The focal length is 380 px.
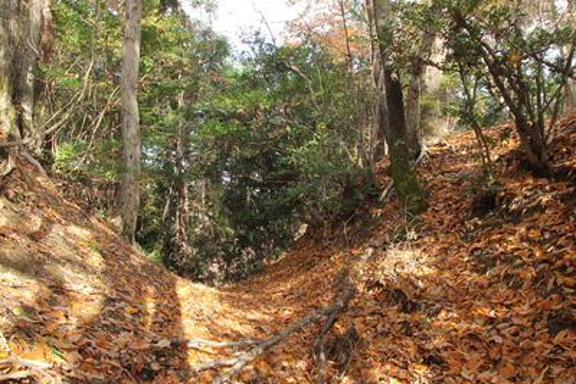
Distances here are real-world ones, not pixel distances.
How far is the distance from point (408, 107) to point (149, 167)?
7.74 metres

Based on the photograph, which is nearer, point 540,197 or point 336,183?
point 540,197

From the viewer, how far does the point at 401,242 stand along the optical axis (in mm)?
5653

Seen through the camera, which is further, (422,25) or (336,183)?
(336,183)

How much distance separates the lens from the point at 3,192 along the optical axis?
463cm

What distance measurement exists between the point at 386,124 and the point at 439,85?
2.63m

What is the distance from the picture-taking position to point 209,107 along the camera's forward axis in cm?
1114

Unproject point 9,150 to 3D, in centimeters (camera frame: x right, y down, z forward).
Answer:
(-403, -57, 560)

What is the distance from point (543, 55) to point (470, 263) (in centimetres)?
256

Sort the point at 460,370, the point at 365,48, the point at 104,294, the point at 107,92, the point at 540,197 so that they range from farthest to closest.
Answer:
the point at 365,48
the point at 107,92
the point at 540,197
the point at 104,294
the point at 460,370

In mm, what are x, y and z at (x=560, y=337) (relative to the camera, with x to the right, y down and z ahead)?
(2179, 1171, 2977)

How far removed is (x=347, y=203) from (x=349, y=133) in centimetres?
247

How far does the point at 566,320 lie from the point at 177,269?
410 inches

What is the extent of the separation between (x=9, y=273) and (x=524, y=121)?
19.1 feet

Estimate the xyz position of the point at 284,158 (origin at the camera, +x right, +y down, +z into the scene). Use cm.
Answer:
(-9, -76, 953)

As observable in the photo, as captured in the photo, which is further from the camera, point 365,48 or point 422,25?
point 365,48

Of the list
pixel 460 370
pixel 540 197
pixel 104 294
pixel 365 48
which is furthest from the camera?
pixel 365 48

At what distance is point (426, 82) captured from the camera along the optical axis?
9.41 metres

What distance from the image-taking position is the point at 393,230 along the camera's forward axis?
20.7 feet

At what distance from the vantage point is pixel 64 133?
30.2 feet

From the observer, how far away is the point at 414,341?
359 cm

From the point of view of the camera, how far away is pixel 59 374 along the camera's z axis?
211 centimetres

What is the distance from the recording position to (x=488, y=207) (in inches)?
208
